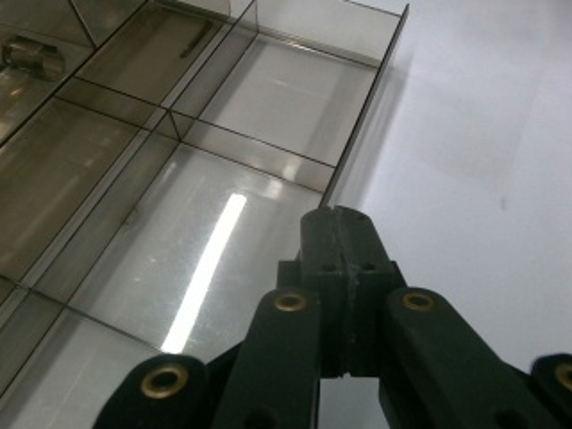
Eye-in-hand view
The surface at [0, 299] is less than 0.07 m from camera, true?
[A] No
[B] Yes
[A] No

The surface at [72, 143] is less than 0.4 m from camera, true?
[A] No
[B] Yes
[B] Yes

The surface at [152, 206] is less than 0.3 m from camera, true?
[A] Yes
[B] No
[A] Yes

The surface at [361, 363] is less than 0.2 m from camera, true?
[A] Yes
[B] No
[A] Yes

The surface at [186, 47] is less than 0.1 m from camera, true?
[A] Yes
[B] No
[B] No

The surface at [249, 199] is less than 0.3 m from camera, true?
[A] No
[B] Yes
[B] Yes

